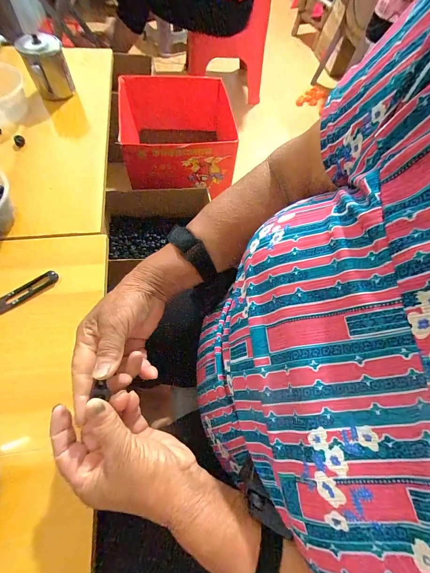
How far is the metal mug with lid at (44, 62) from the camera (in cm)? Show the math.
Edge pixels: (27, 34), (63, 100)
Physical span: about 15.2 cm
Apparent span = sqrt((63 - 27)^2 + (100 - 34)^2) = 75 px
Focal length: about 260 px
Depth = focal length * physical span / apparent span = 260 * 15.2 / 75 = 52.7 cm
